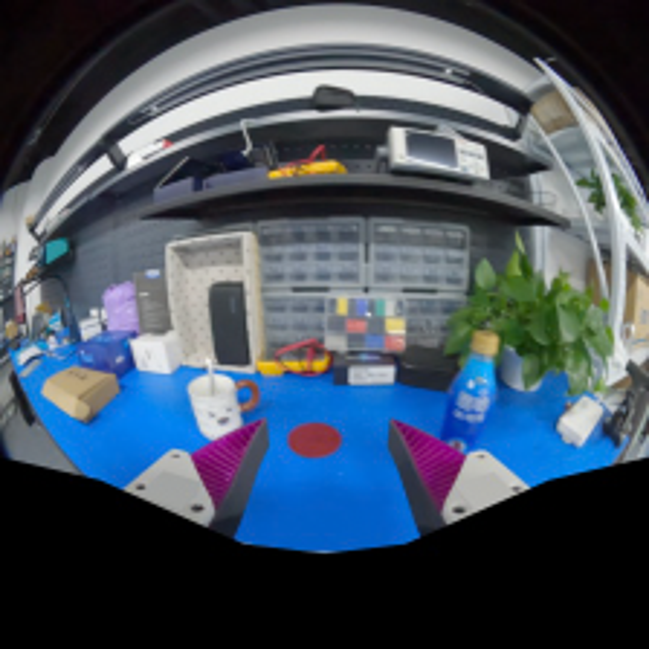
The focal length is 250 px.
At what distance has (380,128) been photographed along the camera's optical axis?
20.51 inches

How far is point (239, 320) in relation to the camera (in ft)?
1.945

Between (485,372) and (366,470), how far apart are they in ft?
0.728

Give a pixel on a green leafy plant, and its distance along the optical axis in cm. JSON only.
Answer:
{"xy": [540, 314], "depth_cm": 30.8}

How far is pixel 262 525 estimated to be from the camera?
9.04 inches

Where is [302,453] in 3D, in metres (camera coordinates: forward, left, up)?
(0.362, 0.037, -0.206)

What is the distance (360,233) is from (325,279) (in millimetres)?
148

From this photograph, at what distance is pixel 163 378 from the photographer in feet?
1.864

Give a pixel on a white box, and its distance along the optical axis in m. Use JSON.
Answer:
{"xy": [157, 352], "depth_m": 0.581}

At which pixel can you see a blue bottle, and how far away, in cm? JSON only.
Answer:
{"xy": [470, 398], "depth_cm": 23.6}

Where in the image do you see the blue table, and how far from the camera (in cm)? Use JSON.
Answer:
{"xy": [320, 493], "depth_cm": 28.7}

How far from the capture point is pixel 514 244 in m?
0.691

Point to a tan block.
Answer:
(82, 389)

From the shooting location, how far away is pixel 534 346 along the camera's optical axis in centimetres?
36.8

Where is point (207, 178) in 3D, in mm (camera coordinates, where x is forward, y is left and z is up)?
(585, 345, 420)

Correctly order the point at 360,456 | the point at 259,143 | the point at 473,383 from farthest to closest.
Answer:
the point at 259,143, the point at 360,456, the point at 473,383

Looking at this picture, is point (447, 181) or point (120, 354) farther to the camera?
point (120, 354)

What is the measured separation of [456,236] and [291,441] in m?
0.613

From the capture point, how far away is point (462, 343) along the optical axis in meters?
0.480

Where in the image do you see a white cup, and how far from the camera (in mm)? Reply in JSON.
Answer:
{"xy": [215, 407], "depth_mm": 350}

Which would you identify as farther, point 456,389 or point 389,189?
point 389,189

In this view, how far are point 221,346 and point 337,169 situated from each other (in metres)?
0.515

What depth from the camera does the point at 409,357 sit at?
1.838 feet
